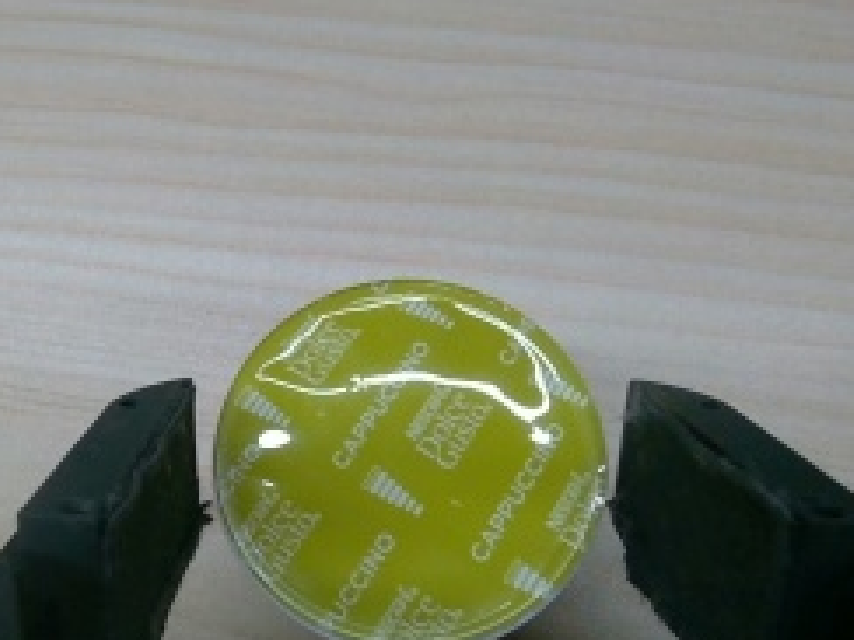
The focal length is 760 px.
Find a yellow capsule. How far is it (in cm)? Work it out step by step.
Location: (407, 470)
Edge pixels: (227, 393), (588, 538)
Size in the image = sqrt((588 - 227)^2 + (538 - 393)^2) = 389 px
Real size: about 4.3 cm
Distance from the camera = focal length * real size / size in the image = 760 * 4.3 / 389 = 8.4 cm
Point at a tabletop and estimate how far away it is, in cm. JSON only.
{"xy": [337, 155], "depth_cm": 16.9}
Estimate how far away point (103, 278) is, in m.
0.16
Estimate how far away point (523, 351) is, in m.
0.09
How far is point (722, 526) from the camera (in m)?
0.07
